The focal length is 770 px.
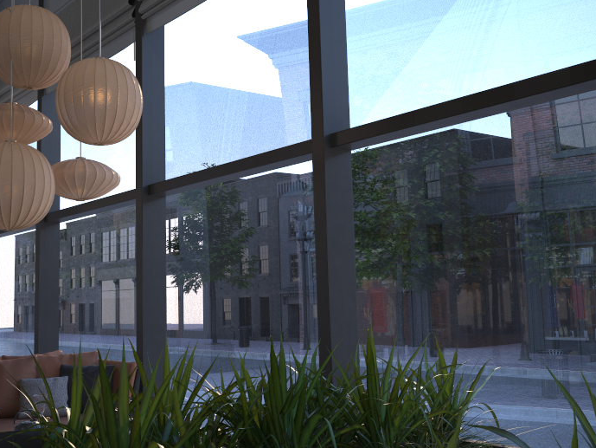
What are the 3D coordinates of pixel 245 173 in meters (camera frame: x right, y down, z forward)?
(-0.34, -0.32, 4.90)

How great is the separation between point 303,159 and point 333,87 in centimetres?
48

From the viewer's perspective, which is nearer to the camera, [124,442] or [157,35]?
[124,442]

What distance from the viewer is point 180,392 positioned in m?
2.69

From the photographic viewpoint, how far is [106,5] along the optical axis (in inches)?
247

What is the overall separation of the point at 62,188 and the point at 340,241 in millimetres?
1638

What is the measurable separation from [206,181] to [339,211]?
1.34 meters

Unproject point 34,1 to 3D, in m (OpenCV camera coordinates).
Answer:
(-2.70, -2.27, 7.76)

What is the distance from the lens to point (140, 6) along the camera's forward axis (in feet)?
19.1

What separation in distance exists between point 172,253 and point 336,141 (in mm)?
2081

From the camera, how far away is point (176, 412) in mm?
2314

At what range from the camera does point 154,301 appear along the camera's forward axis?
569 cm

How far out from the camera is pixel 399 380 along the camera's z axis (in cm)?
265

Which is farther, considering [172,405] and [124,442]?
[172,405]

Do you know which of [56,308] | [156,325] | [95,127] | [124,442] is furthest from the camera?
[56,308]

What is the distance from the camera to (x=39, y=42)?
4.19 m

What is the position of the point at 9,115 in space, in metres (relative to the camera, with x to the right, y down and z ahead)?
(-1.63, -0.61, 4.30)

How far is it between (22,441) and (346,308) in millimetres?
1943

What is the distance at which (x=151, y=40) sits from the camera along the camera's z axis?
19.3 feet

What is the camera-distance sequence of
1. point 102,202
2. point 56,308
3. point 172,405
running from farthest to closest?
1. point 56,308
2. point 102,202
3. point 172,405

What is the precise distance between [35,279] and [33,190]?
3590mm

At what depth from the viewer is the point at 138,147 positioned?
227 inches

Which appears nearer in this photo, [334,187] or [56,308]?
[334,187]
